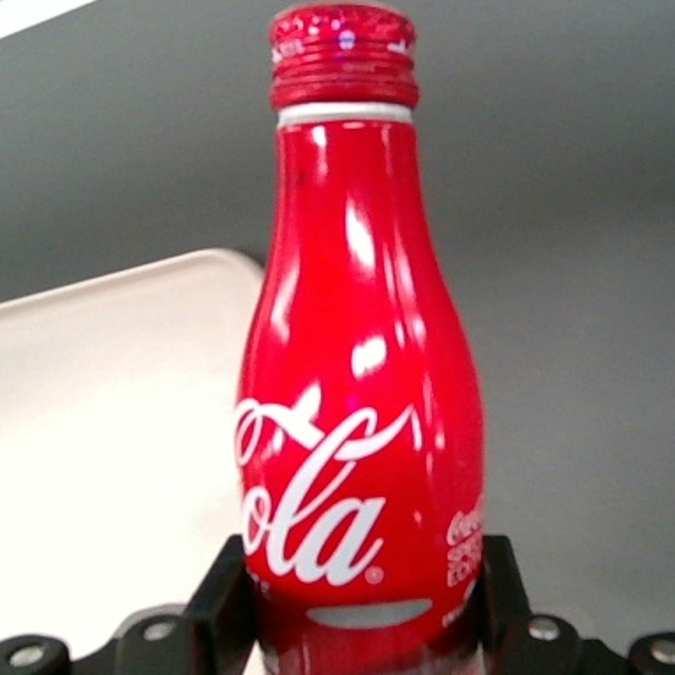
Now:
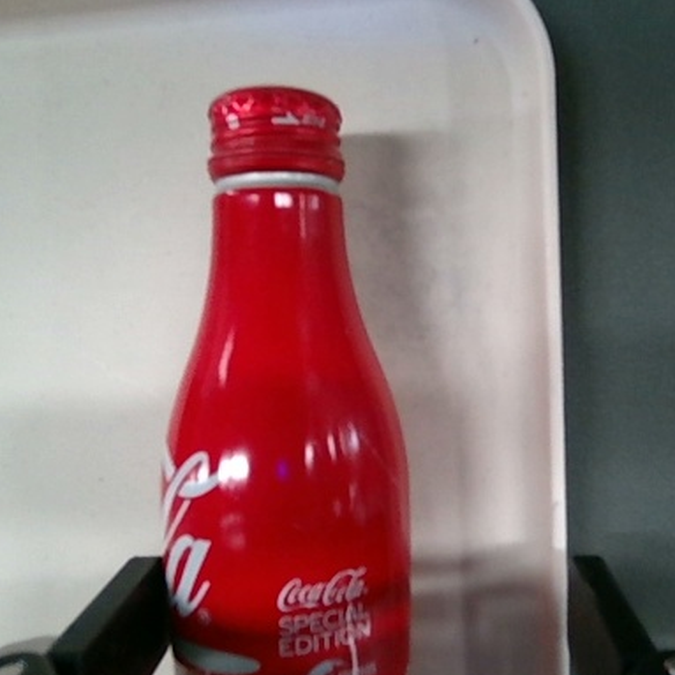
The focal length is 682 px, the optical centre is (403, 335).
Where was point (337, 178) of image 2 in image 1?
moved
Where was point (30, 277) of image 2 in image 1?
[50, 425]
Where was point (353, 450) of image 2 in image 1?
moved
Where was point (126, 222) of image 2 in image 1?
[89, 391]
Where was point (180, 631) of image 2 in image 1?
moved
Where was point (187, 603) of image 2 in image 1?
moved
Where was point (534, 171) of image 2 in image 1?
hidden
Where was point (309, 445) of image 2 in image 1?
moved
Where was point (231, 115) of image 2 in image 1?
moved
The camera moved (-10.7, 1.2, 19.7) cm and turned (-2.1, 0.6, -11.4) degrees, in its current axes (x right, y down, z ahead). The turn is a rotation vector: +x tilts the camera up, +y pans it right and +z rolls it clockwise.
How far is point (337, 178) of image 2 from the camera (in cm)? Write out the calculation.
Same point in image 1: it moved, so can't triangulate
Depth by eye ≈ 14.3 cm
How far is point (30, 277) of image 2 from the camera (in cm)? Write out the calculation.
Same point in image 1: (50, 425)
Lens distortion: small
Corrected for the turn = (50, 425) rotated by (2.1, -0.6, 11.4) degrees = (33, 328)
Parallax in y = 328 - 277 = 51 px
Pixels from centre = 328 - 335 = -7 px
Depth = (focal length * move down - pixels from centre * move ahead) / parallax = (682 * 1.2 - (-7) * 19.7) / 51 = (818.4 - (-137.9)) / 51 = 956.3 / 51 = 18.8 cm
